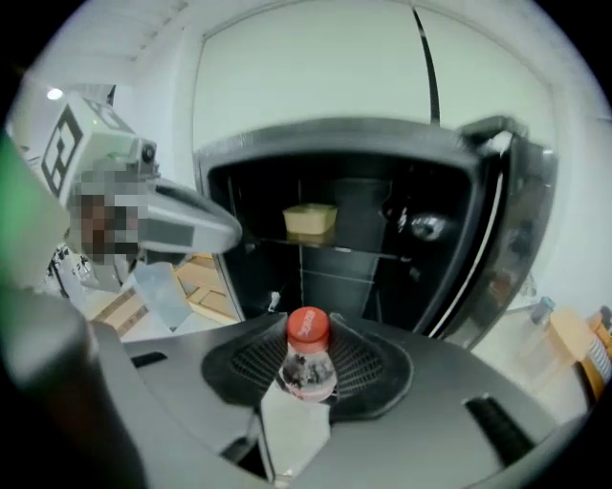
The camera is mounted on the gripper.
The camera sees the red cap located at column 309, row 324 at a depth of 0.09 m.
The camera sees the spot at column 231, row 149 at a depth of 0.16 m.
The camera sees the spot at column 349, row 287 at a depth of 0.56 m.
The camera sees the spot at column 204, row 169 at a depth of 0.18 m.
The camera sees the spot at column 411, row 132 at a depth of 0.10 m.
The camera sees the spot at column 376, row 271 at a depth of 0.49 m.
